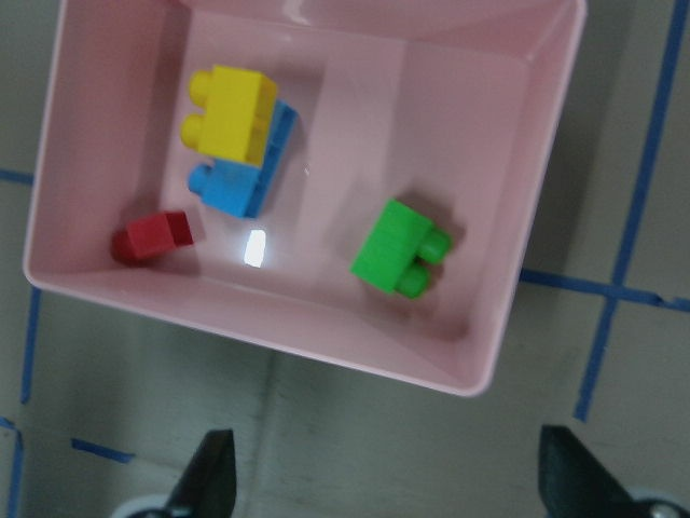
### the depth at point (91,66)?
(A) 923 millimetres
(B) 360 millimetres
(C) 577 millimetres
B

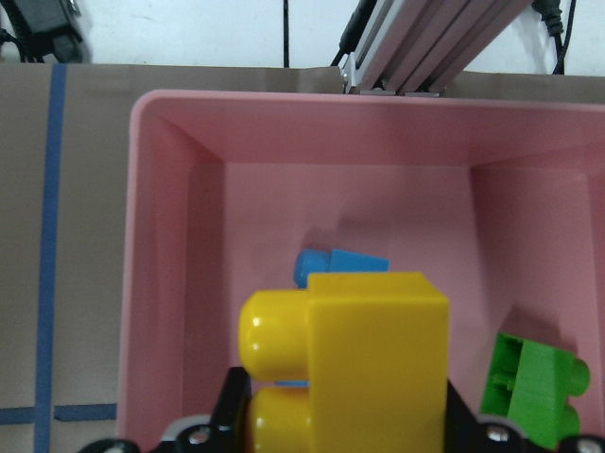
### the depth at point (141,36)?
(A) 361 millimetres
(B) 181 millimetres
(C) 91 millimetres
A

